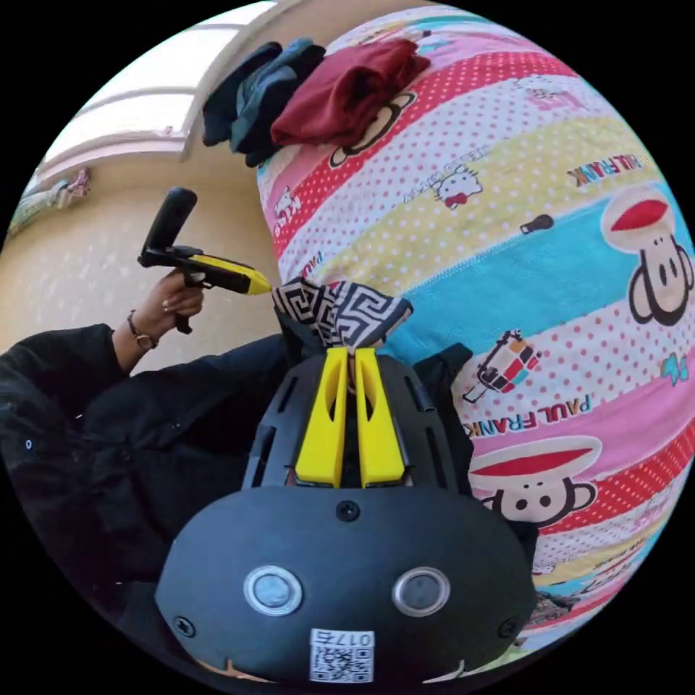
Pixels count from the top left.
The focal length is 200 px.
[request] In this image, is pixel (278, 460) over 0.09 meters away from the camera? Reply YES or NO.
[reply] NO
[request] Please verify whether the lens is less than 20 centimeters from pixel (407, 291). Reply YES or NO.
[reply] NO
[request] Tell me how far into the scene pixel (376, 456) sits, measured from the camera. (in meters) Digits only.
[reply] 0.064
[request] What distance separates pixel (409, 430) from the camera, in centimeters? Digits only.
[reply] 7.1
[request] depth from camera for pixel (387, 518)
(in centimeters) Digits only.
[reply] 4.2
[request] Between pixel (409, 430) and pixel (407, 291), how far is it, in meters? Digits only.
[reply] 0.210
